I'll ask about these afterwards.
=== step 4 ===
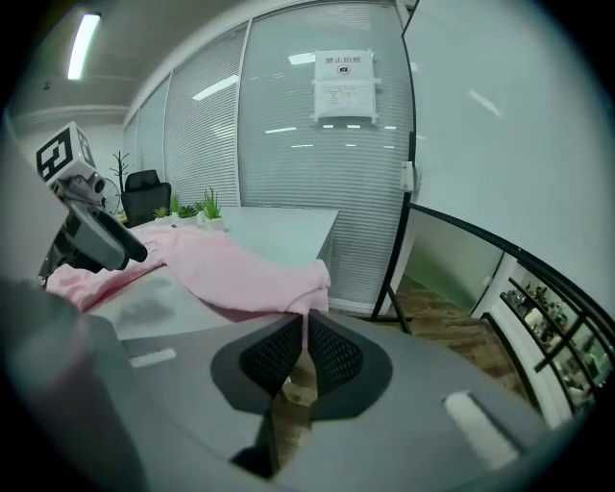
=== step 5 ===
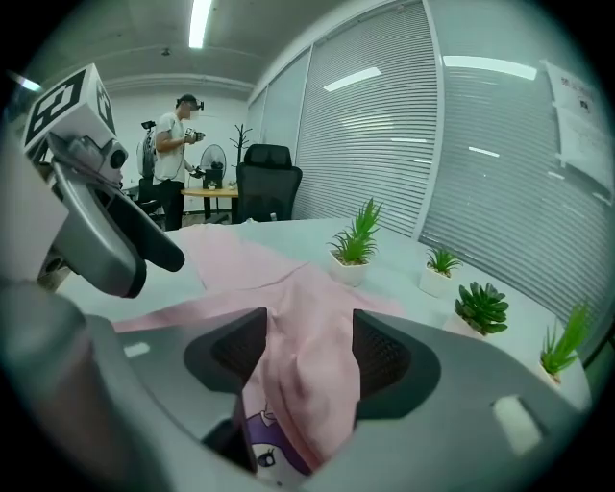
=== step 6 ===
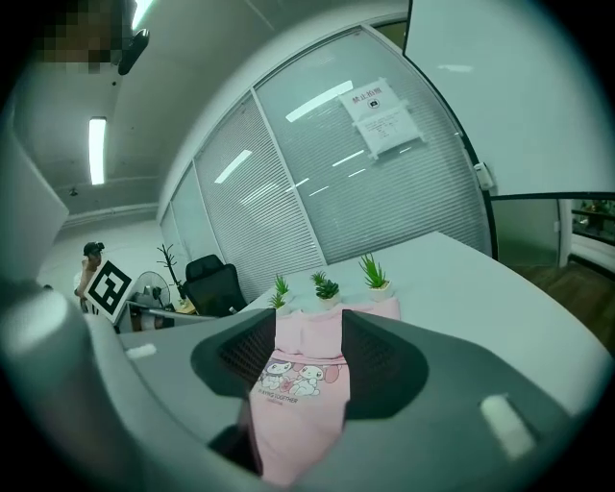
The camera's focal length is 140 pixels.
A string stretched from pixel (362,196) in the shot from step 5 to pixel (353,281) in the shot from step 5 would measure 687mm.
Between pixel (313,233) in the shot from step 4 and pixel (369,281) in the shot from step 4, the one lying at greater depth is pixel (369,281) in the shot from step 4.
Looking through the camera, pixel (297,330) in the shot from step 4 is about 95mm away.
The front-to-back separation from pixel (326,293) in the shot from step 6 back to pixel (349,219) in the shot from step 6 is 470mm.
